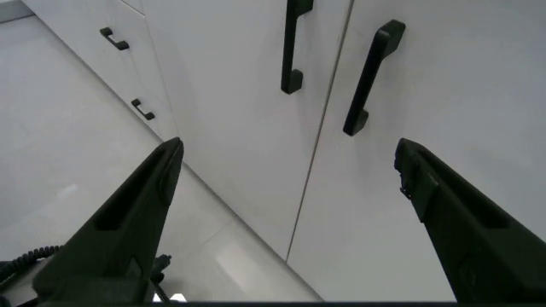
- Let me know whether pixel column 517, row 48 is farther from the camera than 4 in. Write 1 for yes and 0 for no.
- 1
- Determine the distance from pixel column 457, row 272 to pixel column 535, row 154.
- Around 5.3 in, point to point.
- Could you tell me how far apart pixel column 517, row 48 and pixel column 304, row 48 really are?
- About 6.1 in, straight-line.
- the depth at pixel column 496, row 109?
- Somewhere near 6.5 in.
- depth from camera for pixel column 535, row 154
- 6.4 in or so.
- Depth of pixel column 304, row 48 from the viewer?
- That's 10.1 in.
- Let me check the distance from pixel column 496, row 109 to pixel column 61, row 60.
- Around 61.4 in.
